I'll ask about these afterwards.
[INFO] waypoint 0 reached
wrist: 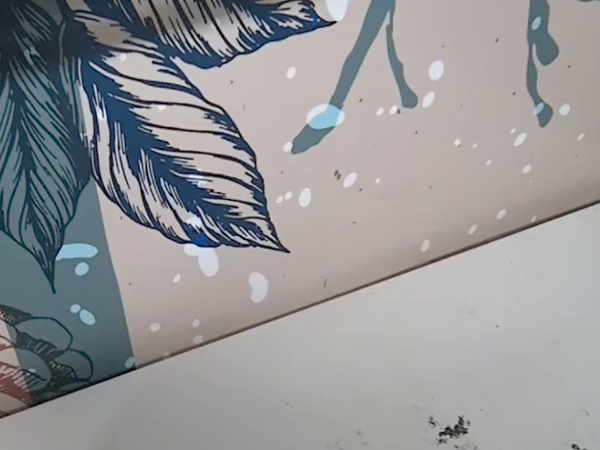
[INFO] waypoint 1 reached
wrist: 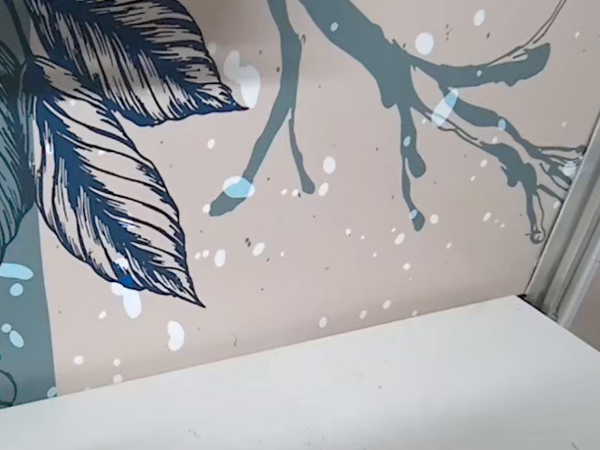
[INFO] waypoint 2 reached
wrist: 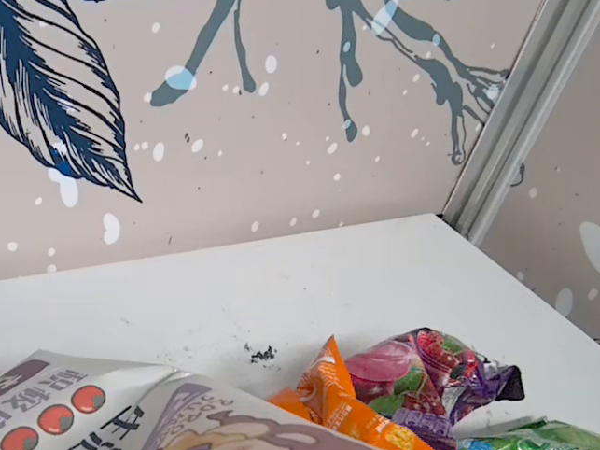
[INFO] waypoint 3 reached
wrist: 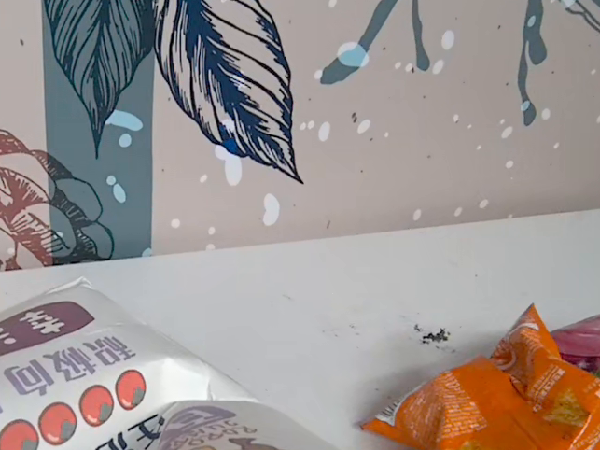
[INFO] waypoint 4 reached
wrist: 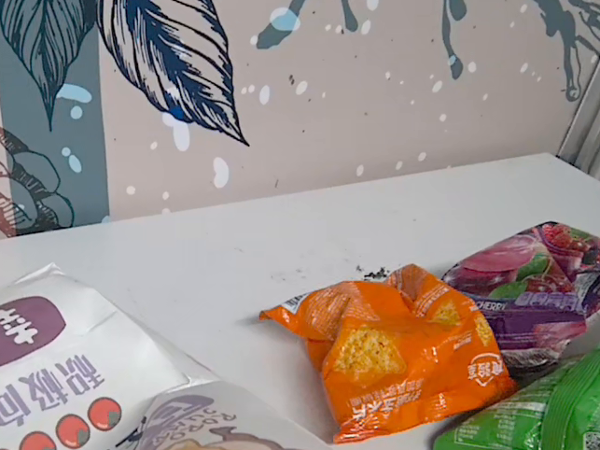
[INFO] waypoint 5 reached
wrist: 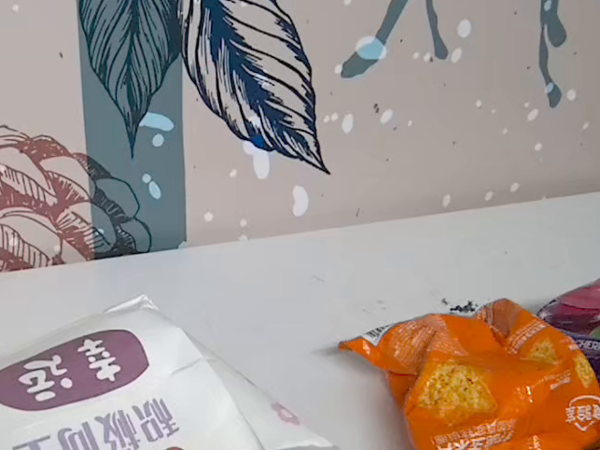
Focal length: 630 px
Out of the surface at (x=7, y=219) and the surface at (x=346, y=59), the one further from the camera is the surface at (x=346, y=59).
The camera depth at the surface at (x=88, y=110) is 50.5 centimeters.
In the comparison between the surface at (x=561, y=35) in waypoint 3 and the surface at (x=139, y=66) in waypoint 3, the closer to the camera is the surface at (x=139, y=66) in waypoint 3.
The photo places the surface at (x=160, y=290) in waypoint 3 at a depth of 49.0 centimeters.
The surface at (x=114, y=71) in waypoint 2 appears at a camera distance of 49.2 centimeters.
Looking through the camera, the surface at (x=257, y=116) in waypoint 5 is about 57.7 centimeters away.
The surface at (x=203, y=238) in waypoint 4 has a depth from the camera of 55.7 centimeters.
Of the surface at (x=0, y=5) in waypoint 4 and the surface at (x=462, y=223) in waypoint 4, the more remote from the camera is the surface at (x=462, y=223) in waypoint 4.
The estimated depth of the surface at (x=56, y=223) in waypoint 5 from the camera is 52.5 centimeters.
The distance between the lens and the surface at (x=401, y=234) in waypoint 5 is 63.9 centimeters.
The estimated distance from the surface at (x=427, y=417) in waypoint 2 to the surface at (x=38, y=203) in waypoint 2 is 33.2 centimeters.
